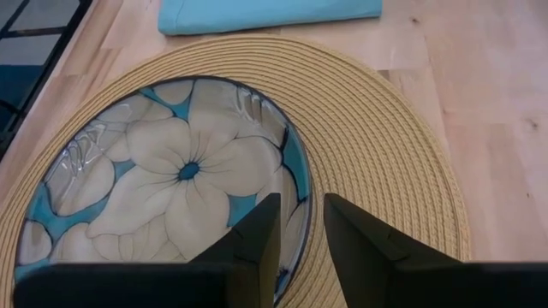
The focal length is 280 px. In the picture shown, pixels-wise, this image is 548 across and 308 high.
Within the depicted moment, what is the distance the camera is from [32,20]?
6.055 ft

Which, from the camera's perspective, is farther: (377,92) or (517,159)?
(377,92)

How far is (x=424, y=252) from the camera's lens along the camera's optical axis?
61 mm

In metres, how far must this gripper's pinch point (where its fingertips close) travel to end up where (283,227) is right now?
0.070

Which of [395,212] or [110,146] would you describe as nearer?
[395,212]

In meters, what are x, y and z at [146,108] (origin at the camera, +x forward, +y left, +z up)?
(0.241, 0.113, 0.042)

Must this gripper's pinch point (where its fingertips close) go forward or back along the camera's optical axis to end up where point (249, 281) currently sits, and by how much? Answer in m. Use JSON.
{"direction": "back", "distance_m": 0.064}

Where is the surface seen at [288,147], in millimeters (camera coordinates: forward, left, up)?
(195, -8, 6)

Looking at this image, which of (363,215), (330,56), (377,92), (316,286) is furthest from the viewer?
(330,56)

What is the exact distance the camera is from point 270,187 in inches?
7.67

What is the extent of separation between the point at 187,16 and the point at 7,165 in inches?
9.27

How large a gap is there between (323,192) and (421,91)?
11.8cm

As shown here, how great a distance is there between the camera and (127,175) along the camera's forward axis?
22.4 cm

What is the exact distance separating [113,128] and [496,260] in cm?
29.5

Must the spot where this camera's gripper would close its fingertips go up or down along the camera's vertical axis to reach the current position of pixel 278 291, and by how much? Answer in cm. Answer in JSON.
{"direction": "down", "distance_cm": 5.7}

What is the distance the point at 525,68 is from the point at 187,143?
277 millimetres

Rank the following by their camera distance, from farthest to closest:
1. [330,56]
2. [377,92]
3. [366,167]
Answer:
[330,56]
[377,92]
[366,167]

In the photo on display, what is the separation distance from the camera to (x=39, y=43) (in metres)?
1.716

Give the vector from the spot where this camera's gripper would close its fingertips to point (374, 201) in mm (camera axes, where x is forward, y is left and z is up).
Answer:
(81, -57, -13)

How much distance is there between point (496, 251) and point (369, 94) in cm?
13.9

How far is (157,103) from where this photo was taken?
0.241m

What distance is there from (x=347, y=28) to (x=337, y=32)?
11 mm

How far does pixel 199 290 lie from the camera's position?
35mm

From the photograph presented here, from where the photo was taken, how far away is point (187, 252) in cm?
18.8

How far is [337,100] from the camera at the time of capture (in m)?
0.233

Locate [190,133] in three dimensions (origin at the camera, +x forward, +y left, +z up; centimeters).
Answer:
(23.1, 7.2, 1.9)

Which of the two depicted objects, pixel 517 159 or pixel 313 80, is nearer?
pixel 517 159
